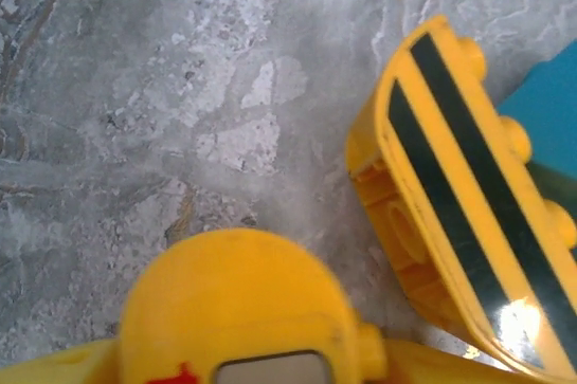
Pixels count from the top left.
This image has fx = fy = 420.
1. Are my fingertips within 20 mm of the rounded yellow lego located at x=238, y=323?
Nope
